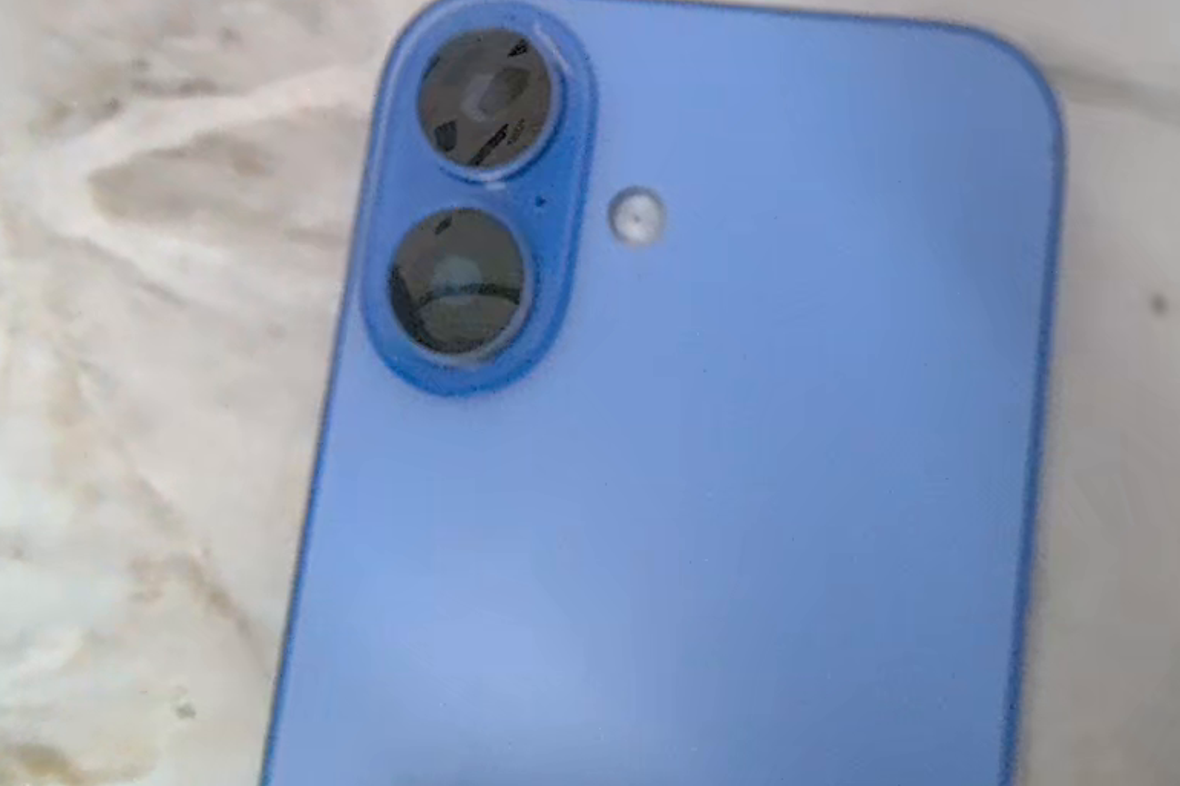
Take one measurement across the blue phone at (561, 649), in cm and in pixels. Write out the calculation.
Physical size ≈ 7.0 cm
Endpoints: (288, 626), (1020, 690)
Size in pixels = √((1020 − 288)² + (690 − 626)²) = 735 px
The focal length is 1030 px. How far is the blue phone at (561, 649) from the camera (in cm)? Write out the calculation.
Depth = focal length × physical size / size in pixels = 1030 × 7.0 / 735 = 9.8 cm
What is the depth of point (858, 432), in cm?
9.9
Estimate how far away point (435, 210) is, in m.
0.103
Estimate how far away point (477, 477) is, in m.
0.101
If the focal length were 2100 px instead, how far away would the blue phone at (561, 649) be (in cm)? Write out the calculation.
Depth = focal length × physical size / size in pixels = 2100 × 7.0 / 735 = 20.0 cm
